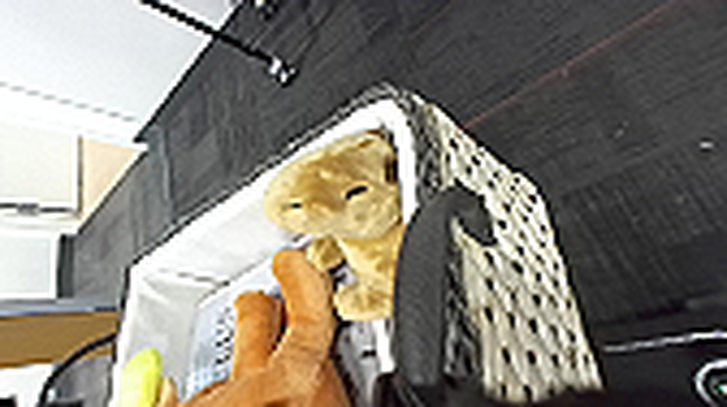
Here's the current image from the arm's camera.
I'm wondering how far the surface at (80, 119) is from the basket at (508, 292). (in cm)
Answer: 238.2 centimeters
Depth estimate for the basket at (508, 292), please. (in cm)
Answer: 15.6 centimeters
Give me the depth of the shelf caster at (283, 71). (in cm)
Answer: 135.7 centimeters
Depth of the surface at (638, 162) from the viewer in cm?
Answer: 68.8 centimeters
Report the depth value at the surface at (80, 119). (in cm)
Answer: 195.3 centimeters
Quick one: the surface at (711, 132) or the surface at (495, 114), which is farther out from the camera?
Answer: the surface at (495, 114)
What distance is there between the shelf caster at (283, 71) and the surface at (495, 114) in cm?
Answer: 80.1 centimeters
